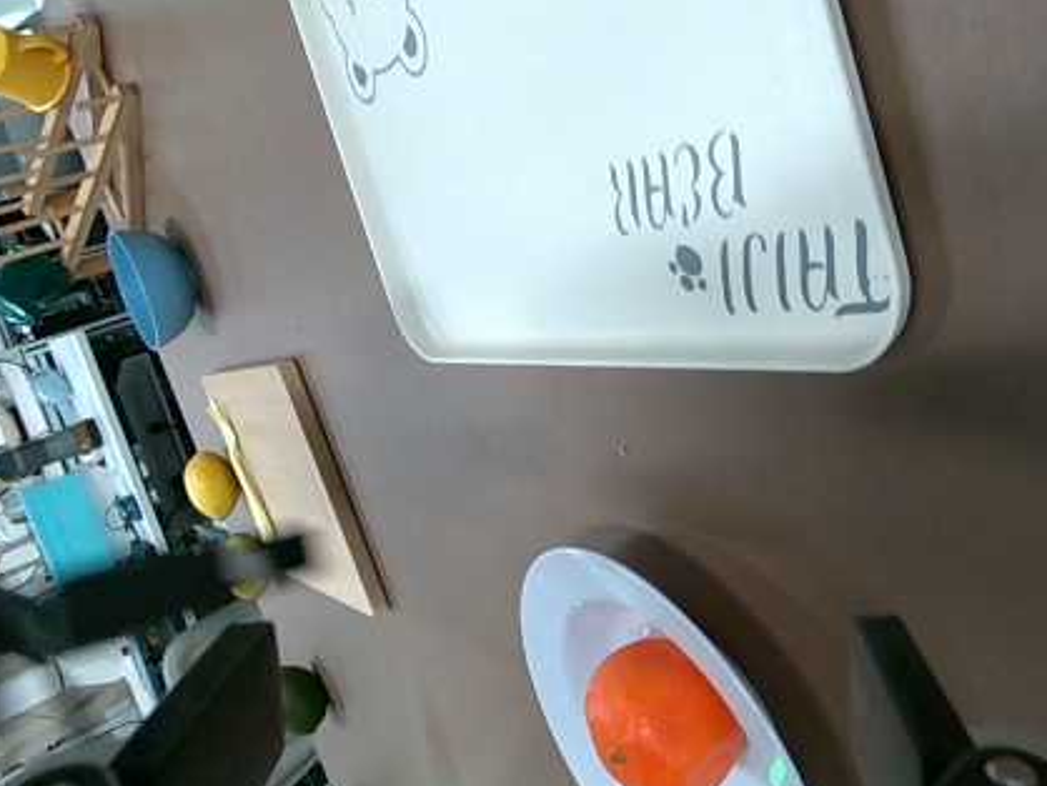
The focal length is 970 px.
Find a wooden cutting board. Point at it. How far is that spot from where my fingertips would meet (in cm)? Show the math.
Where the fingertips would meet: at (568, 632), depth ≈ 16.4 cm
Wooden cutting board: at (266, 401), depth ≈ 89.6 cm
Ahead = object depth - fingertip depth = 89.6 - 16.4 = 73.2 cm
Right of the fingertips ≈ -32.8 cm
Down from the fingertips ≈ 5.4 cm
Straight-line distance = √(ahead² + right² + down²) = √(73.2² + (-32.8)² + 5.4²) = 80.4 cm
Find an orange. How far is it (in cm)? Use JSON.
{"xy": [667, 737], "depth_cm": 41.8}
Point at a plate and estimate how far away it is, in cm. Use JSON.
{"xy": [589, 607], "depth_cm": 48.6}
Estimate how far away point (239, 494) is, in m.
1.162
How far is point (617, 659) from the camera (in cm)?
44.9
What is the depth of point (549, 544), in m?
0.562
